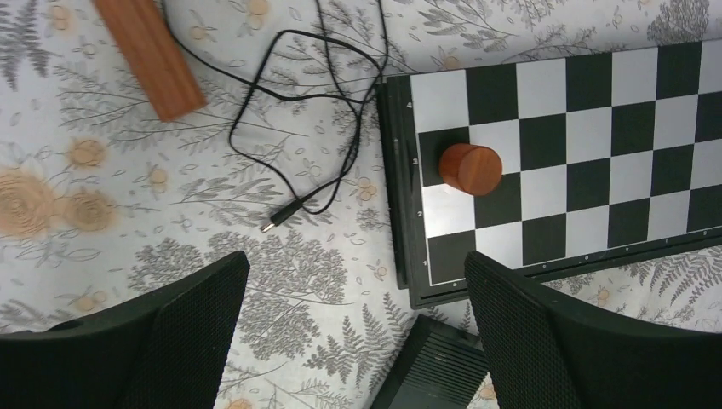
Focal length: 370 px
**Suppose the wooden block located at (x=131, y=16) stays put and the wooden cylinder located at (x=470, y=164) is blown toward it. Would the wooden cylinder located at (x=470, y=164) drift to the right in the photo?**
no

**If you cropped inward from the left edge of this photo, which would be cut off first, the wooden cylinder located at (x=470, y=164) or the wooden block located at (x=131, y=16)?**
the wooden block

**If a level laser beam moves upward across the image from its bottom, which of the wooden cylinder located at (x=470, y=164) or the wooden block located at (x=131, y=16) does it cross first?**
the wooden cylinder

